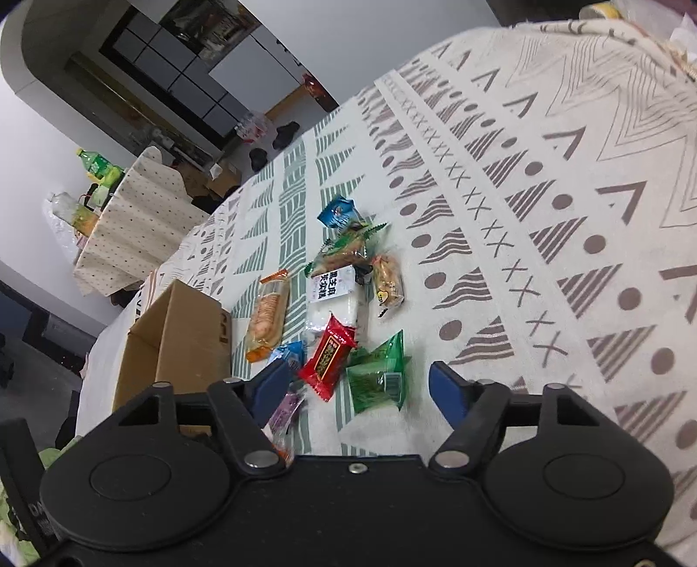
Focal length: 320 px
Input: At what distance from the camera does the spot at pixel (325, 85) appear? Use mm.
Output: Approximately 1302mm.
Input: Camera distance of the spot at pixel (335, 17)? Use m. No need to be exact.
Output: About 1.03m from the camera.
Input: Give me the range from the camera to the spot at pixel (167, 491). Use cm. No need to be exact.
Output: Roughly 4cm from the viewpoint.
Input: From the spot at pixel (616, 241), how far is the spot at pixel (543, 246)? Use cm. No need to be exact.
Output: Around 6cm, point to point.
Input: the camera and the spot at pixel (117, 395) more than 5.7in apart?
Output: yes
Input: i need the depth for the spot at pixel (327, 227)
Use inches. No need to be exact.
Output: 15in or so.
